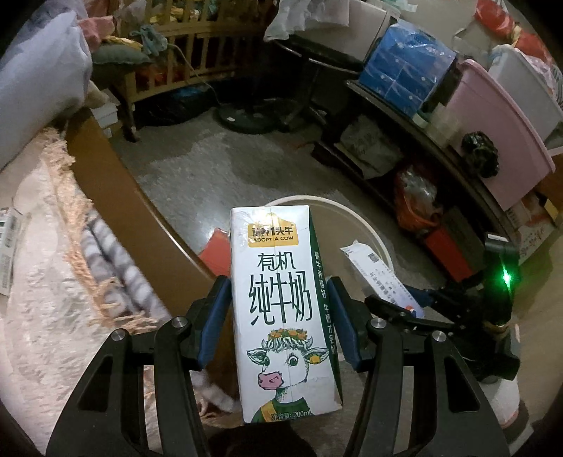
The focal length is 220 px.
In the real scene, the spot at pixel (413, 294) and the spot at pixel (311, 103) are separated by 127 cm, point to point.
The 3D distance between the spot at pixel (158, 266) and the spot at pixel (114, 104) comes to 100 cm.
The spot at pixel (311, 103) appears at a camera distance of 115 cm.
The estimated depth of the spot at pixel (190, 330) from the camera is 7 cm.
